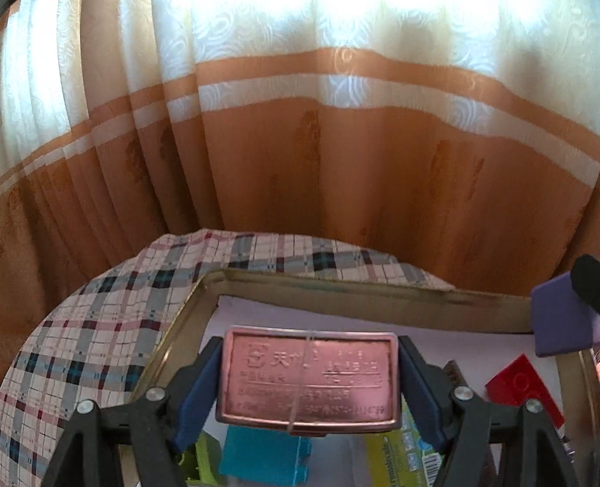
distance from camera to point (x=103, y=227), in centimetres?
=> 56.3 centimetres
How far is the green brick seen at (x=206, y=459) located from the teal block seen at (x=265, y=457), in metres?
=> 0.030 metres
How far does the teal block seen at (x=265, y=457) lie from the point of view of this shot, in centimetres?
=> 9.7 centimetres
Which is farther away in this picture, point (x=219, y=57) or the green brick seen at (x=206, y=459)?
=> point (x=219, y=57)
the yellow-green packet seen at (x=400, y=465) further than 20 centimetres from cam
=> no
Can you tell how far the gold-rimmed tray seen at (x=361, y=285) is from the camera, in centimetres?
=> 16.9 centimetres
